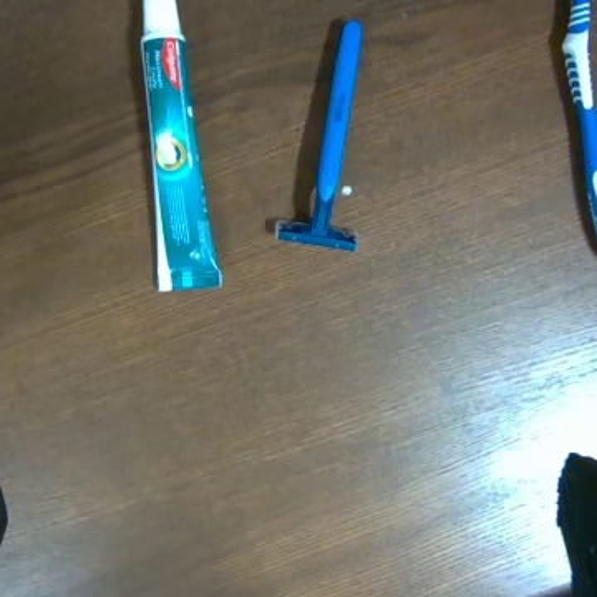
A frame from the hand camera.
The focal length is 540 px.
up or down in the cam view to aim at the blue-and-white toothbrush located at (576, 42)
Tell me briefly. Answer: Shift up.
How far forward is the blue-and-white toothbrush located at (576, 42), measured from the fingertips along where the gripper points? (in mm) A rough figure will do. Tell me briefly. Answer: 226 mm.
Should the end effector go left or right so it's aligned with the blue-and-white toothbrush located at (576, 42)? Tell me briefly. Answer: Looks like right.
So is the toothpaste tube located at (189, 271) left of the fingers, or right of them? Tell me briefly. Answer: Left.
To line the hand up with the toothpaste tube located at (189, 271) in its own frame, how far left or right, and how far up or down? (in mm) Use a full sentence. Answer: The gripper should go 38 mm to the left and 33 mm down.
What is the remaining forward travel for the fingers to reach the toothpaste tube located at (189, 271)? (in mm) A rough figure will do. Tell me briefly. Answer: Roughly 190 mm.
